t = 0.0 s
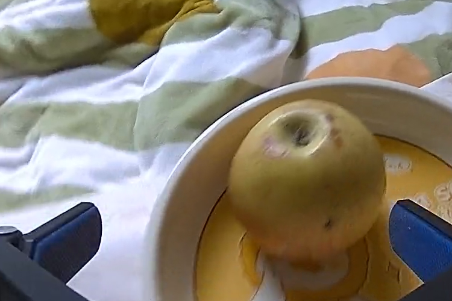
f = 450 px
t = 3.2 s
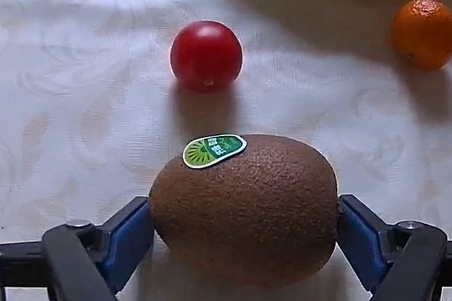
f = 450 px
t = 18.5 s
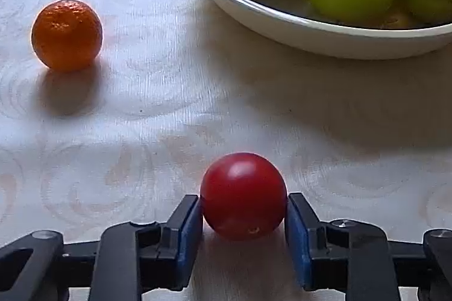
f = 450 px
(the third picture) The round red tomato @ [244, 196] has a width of 3 cm.
